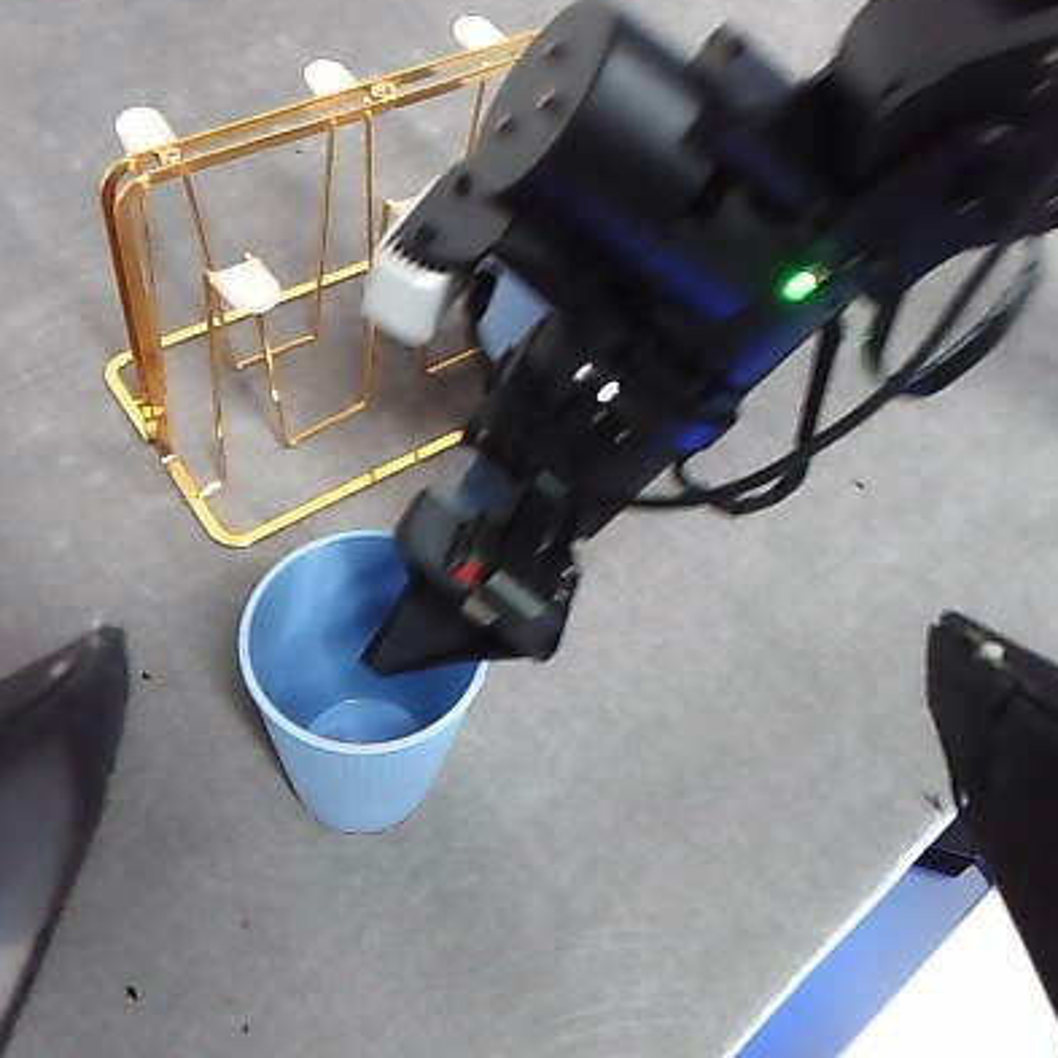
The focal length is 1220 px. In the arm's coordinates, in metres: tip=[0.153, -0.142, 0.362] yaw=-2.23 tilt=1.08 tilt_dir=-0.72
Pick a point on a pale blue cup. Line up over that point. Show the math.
Pale blue cup: pixel (340, 749)
Where the gripper would land: below the image
Offset right in the image ≈ -0.034 m
Offset up in the image ≈ 0.111 m
Image right, in the arm's axes = (cos(yaw), sin(yaw)) = (cos(-2.23), sin(-2.23)) = (-0.612, -0.790)
Image up, in the arm's axes = (-sin(yaw), cos(yaw)) = (0.790, -0.612)
Move = offset right × image right + offset up × image up = -0.034 × (-0.612, -0.790) + 0.111 × (0.790, -0.612) = (0.108, -0.041) m
New position = tip + move = (0.153, -0.142) + (0.108, -0.041) = (0.261, -0.183) m
Length of the move = √(0.108² + (-0.041)²) = 0.116 m
Already lined up (within 0.02 m)? 0.116 ≥ 0.02, so no
